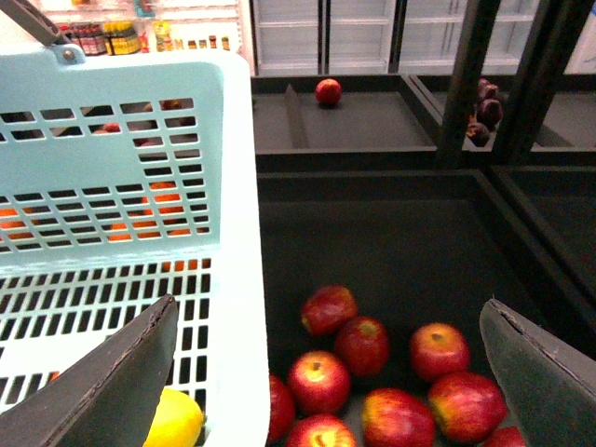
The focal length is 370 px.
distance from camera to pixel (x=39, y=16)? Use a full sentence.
In camera coordinates, pixel (x=39, y=16) has a depth of 9.7 inches.
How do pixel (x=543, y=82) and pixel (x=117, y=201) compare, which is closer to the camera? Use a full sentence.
Checking pixel (x=543, y=82) against pixel (x=117, y=201), the one with less depth is pixel (x=117, y=201).
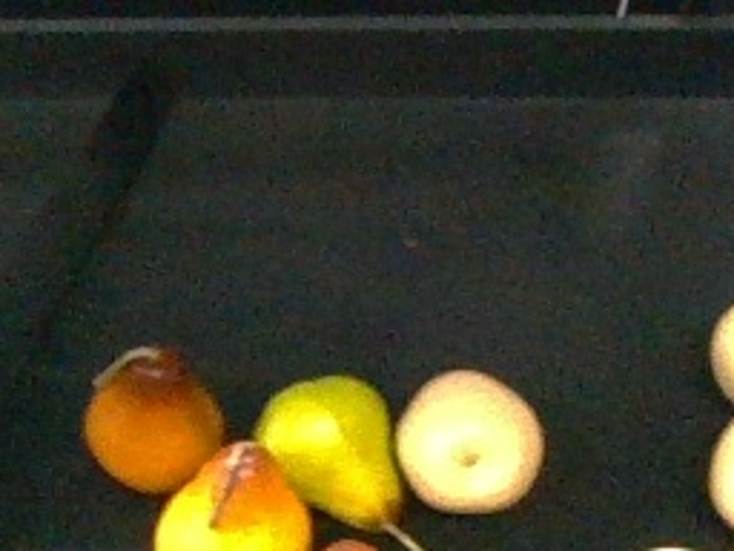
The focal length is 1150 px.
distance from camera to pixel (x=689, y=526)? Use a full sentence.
In camera coordinates, pixel (x=689, y=526) has a depth of 24.3 inches.
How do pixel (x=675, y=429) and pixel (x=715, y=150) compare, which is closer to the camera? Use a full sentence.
Checking pixel (x=675, y=429) against pixel (x=715, y=150), the one with less depth is pixel (x=675, y=429).
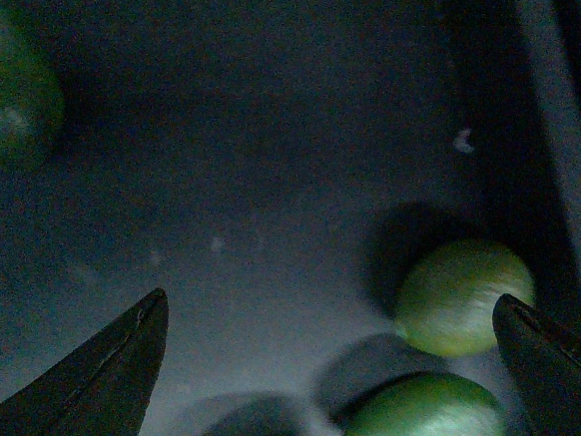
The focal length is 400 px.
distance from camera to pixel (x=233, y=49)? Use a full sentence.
In camera coordinates, pixel (x=233, y=49) has a depth of 10.6 inches.
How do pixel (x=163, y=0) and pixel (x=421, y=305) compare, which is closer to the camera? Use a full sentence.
Checking pixel (x=163, y=0) against pixel (x=421, y=305), the one with less depth is pixel (x=421, y=305).
